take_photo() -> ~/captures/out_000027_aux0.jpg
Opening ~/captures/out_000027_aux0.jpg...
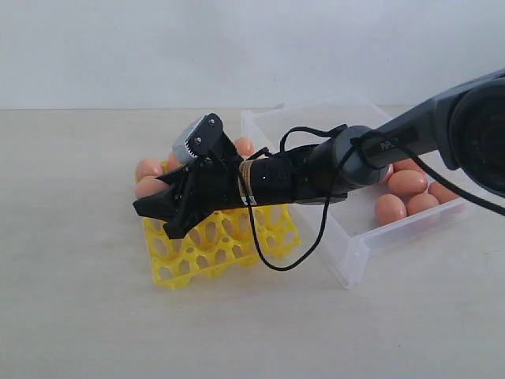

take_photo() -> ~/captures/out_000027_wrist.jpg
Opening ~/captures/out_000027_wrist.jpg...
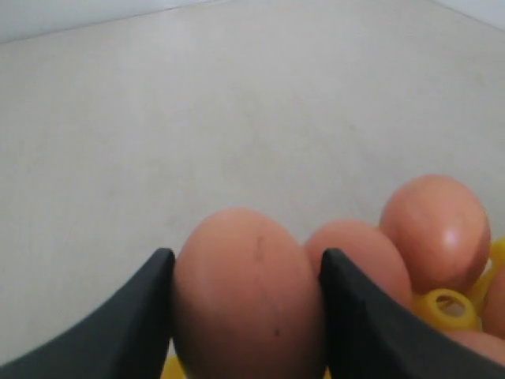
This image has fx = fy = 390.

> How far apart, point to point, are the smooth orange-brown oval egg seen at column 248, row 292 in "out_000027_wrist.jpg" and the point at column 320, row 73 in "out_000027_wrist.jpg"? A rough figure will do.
~0.36 m.
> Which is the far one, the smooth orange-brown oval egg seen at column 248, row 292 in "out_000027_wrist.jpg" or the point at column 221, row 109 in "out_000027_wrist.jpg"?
The point at column 221, row 109 in "out_000027_wrist.jpg".
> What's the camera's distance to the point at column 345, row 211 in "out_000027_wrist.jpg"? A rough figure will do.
~0.25 m.
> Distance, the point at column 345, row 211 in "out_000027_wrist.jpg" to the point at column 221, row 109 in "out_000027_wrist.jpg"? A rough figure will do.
~0.18 m.
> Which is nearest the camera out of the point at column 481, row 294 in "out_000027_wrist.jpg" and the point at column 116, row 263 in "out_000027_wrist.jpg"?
The point at column 481, row 294 in "out_000027_wrist.jpg".
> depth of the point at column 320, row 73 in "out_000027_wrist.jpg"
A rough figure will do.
~0.41 m.
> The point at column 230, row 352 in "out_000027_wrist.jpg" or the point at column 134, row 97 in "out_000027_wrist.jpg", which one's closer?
The point at column 230, row 352 in "out_000027_wrist.jpg".
